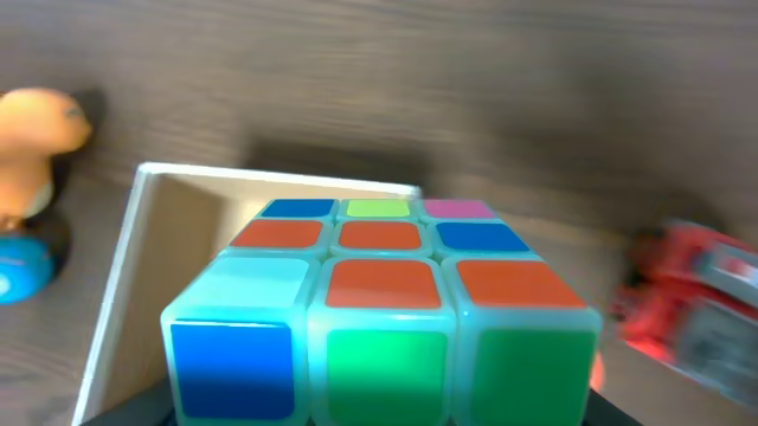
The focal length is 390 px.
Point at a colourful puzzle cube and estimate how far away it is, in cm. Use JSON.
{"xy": [380, 311], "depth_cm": 5.0}
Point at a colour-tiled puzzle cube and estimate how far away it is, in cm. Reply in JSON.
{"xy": [335, 331], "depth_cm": 5.0}
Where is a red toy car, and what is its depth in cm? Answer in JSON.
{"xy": [685, 307], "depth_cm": 22.5}
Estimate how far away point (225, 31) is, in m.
0.389
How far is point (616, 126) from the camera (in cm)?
30.9
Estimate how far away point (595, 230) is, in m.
0.296
